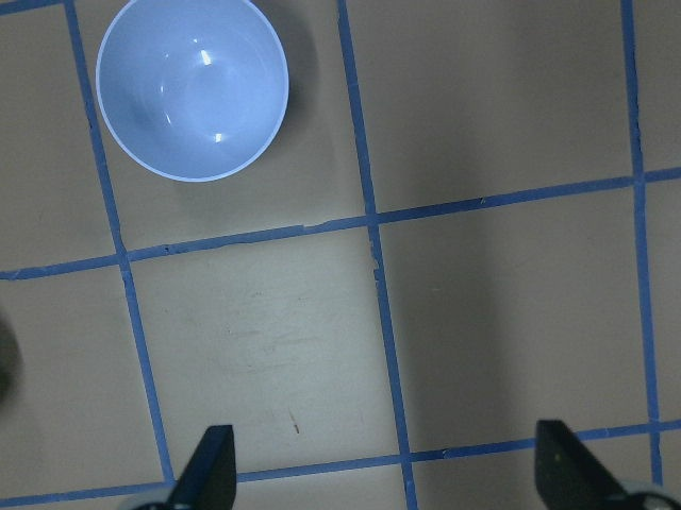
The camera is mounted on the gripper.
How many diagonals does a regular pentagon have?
A regular pentagon has five diagonals.
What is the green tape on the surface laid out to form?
The tape lines are blue rather than green, and they form a grid.
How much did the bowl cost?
The photo can't show what the bowl cost, so I can't tell.
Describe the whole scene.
A flat, light greyish-beige surface is divided into squares by blue lines, and a round, pale blue bowl sits near the top left. Dark gripper tips poke in along the bottom edge, and soft shadows fall across the surface.
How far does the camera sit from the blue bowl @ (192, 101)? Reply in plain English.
The blue bowl @ (192, 101) has a depth from the camera of 439 mm.
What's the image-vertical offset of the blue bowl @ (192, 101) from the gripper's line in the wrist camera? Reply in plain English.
The end-effector-frame vertical offset from the gripper line to the blue bowl @ (192, 101) comes out to 163 mm up.
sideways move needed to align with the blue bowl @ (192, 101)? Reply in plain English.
The side-to-side move that centers the gripper on the blue bowl @ (192, 101) is 149 mm left.
